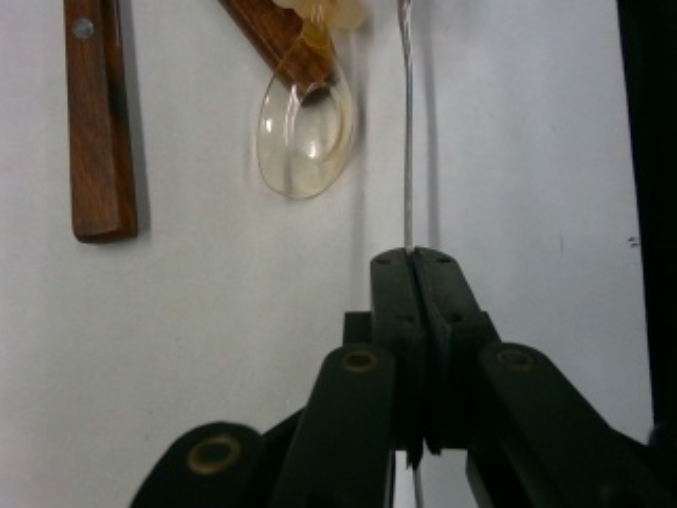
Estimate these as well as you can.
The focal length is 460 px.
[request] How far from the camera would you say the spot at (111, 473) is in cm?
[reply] Somewhere near 13.7 centimetres.
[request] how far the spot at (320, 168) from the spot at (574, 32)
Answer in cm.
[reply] Close to 8.5 centimetres.
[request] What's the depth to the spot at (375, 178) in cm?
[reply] Estimated at 13.4 centimetres.
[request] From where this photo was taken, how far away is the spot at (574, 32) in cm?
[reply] Roughly 13.1 centimetres.
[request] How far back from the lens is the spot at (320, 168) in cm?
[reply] Around 13.5 centimetres.
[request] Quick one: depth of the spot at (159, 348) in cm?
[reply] Looks like 13.8 centimetres.
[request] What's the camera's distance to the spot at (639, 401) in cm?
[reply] Looks like 12.0 centimetres.
